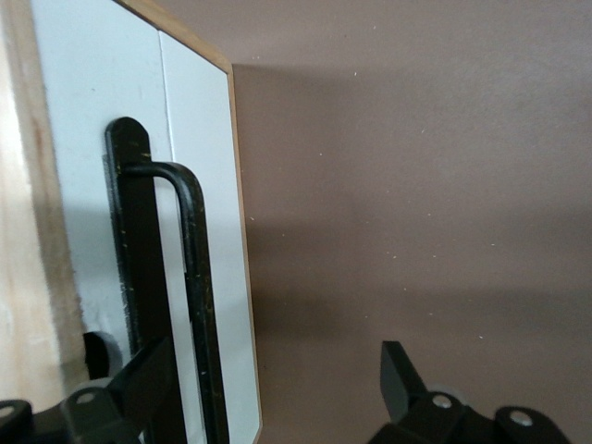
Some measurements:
camera-nearest of the point at (50, 166) and the point at (313, 242)	point at (50, 166)
the point at (317, 323) depth (cm)	32.9
depth separation the point at (182, 409) to the point at (241, 238) (cm)	12.7
the point at (18, 343) → the point at (182, 409) length (cm)	9.5
proximity winner the point at (18, 343) vs the point at (195, 421)	point at (18, 343)
